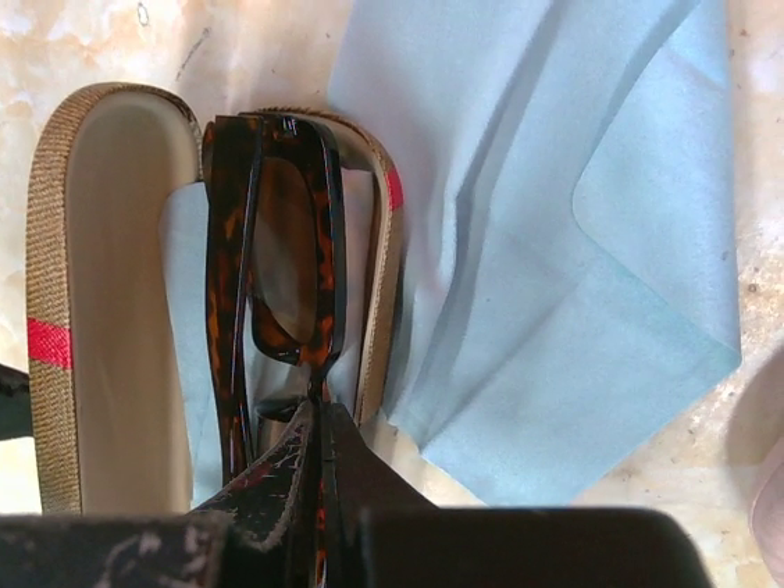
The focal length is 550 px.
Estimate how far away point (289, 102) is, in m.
0.16
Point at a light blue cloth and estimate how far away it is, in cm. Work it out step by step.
Location: (556, 132)
Opposite edges: (407, 254), (733, 241)
Apparent size = sqrt((733 - 407)^2 + (254 - 241)^2) = 326 px
Actual size ≈ 7.5 cm
Distance from the camera = focal length * actual size / apparent size = 550 * 7.5 / 326 = 12.7 cm
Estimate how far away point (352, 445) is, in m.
0.11
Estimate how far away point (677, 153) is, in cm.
11.3
